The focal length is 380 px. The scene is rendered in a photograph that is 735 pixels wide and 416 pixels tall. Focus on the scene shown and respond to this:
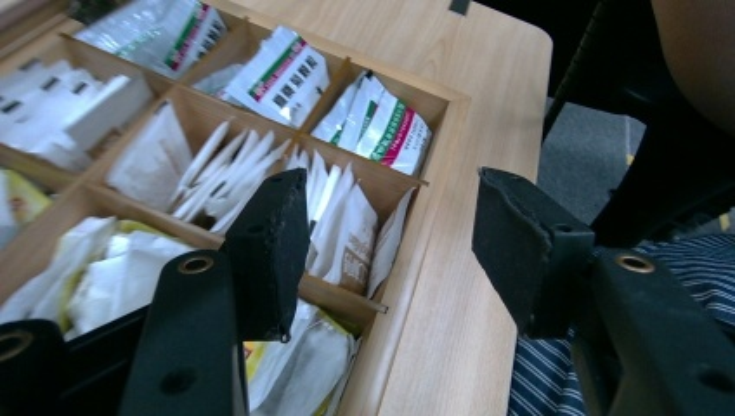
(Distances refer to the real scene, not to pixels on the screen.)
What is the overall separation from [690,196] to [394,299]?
39.5 cm

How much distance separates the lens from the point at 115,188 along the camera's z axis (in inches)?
6.78

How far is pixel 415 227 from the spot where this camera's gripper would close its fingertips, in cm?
7.3

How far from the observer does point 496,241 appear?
0.316 feet

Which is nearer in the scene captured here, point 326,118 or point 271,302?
point 271,302

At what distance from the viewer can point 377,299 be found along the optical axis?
0.530ft

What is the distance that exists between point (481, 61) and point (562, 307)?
14.10 inches

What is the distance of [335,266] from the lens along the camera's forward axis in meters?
0.17

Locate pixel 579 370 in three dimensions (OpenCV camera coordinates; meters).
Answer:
(0.042, 0.032, 0.074)

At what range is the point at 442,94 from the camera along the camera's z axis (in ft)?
0.76

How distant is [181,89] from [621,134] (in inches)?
63.93

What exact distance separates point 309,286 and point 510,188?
9.5cm

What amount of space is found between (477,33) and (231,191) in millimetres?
352

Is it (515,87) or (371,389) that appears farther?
(515,87)

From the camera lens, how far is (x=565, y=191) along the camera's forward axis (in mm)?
1204

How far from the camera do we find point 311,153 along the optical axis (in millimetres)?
196

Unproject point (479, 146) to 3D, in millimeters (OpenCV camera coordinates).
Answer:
(95, -53, 320)

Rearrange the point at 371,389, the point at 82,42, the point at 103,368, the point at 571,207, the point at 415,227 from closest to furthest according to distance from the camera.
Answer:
the point at 103,368, the point at 371,389, the point at 415,227, the point at 82,42, the point at 571,207

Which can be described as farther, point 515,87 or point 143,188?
point 515,87

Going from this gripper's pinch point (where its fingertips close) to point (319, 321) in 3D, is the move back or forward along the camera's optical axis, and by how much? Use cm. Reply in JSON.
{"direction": "forward", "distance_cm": 5.5}

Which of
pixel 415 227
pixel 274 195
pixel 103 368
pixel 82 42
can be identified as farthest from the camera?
pixel 82 42

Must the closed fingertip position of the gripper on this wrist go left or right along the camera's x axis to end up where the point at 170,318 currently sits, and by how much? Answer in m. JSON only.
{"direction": "left", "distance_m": 0.037}

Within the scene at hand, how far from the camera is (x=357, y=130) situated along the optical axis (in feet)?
0.72

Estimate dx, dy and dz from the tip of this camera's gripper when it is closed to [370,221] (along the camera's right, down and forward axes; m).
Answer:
(-0.003, 0.011, 0.095)

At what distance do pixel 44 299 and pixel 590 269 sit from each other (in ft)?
0.58

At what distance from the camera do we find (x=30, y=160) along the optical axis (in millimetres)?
160

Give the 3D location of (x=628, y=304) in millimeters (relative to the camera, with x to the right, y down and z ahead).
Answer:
(43, 16, 61)
